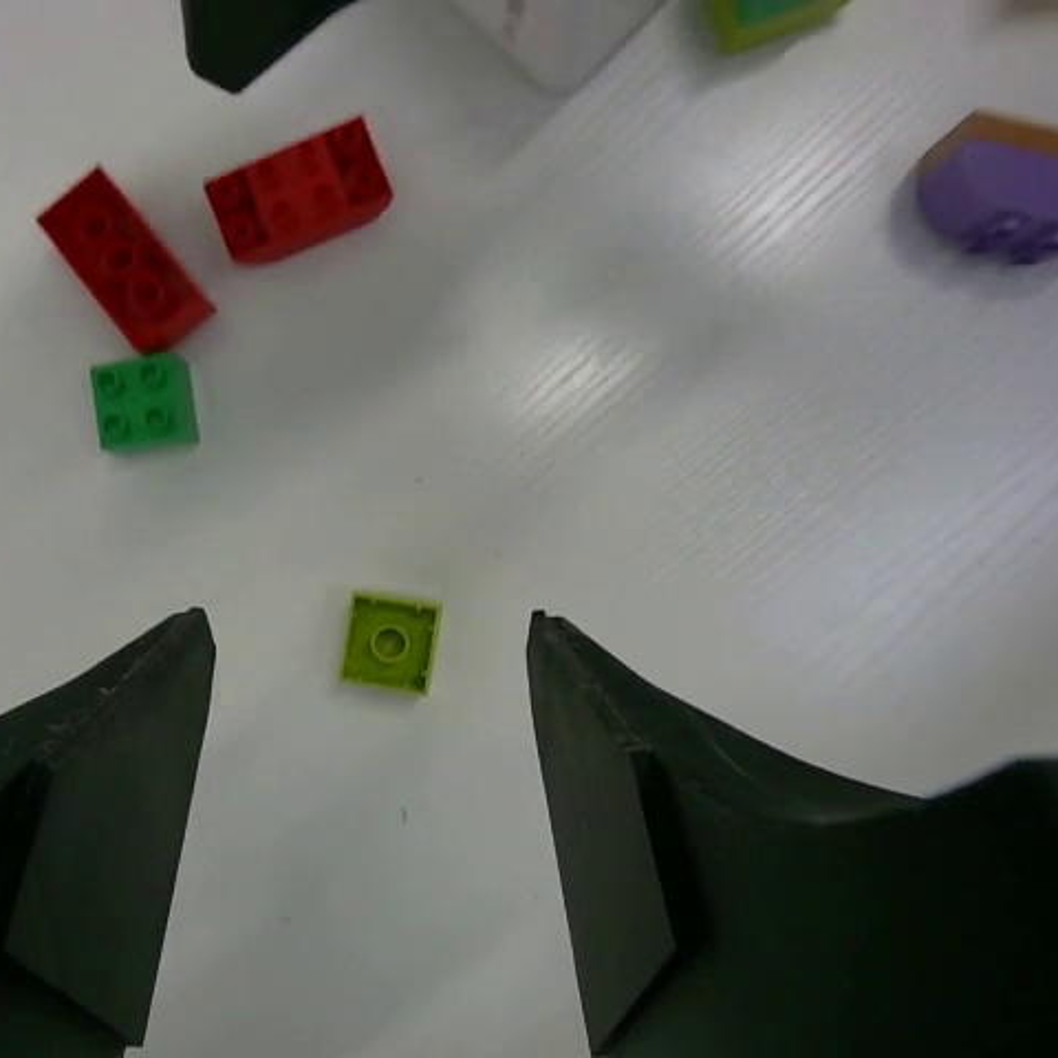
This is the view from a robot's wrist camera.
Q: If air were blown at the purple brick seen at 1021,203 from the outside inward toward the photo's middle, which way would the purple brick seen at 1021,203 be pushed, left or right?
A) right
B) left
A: B
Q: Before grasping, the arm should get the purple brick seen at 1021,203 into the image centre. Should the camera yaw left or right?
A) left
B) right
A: B
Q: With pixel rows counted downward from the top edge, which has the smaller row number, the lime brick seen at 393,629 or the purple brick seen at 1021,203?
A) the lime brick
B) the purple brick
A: B
